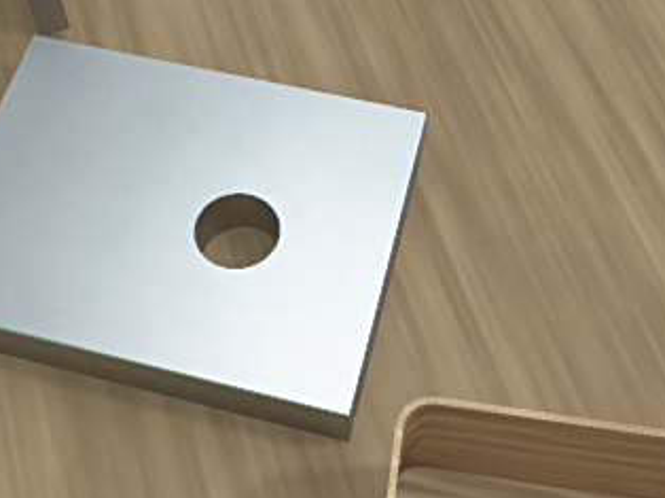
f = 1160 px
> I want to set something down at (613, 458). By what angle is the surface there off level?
About 90°
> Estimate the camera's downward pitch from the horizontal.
About 62°
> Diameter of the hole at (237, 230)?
About 2.7 cm
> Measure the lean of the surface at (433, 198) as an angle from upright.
About 90°
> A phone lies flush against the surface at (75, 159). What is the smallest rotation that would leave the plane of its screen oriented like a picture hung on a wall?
About 90°
